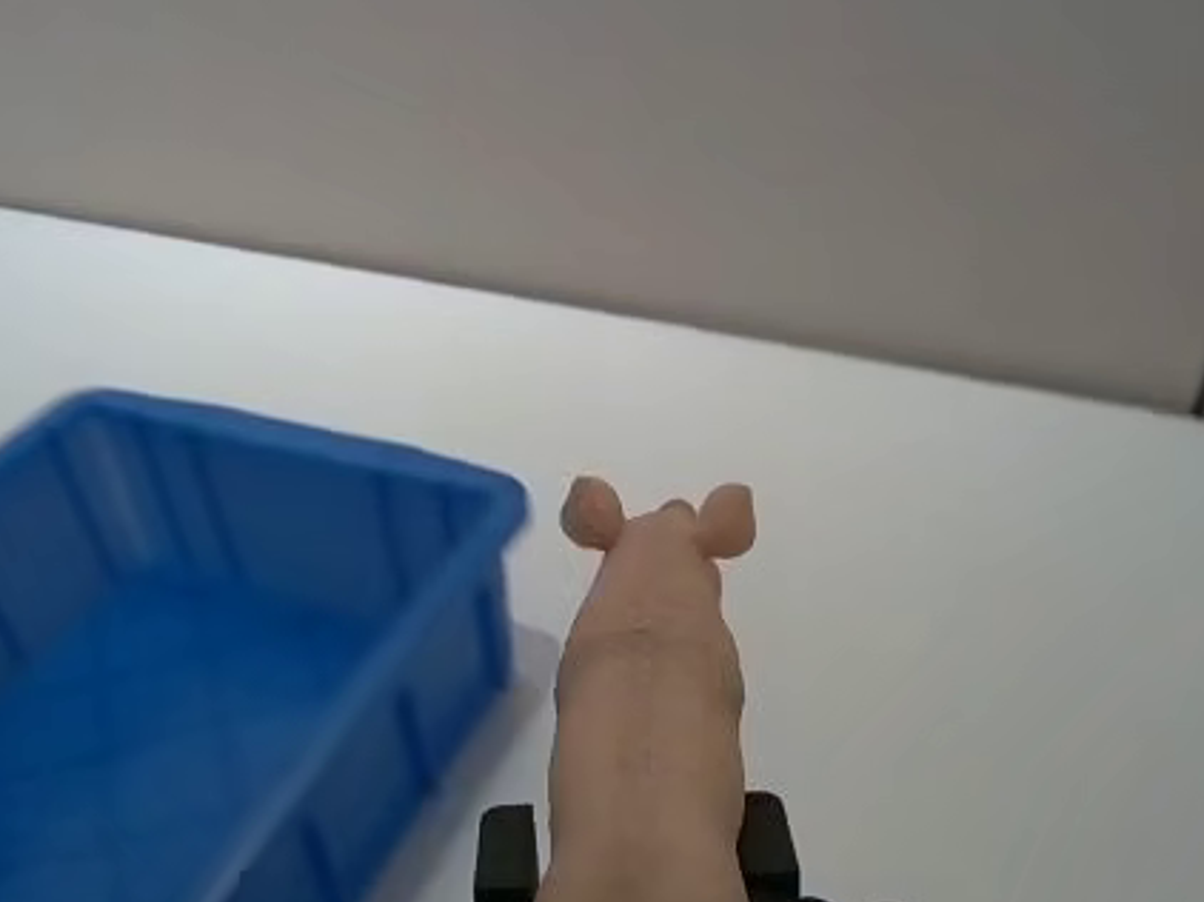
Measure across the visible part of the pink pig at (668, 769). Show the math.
Real size ≈ 2.7 cm
Edges: (551, 768), (739, 770)
Apparent size = √((739 - 551)² + (770 - 768)²) = 188 px
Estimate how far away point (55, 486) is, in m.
0.385
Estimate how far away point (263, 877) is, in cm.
25.6
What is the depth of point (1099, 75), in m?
0.430
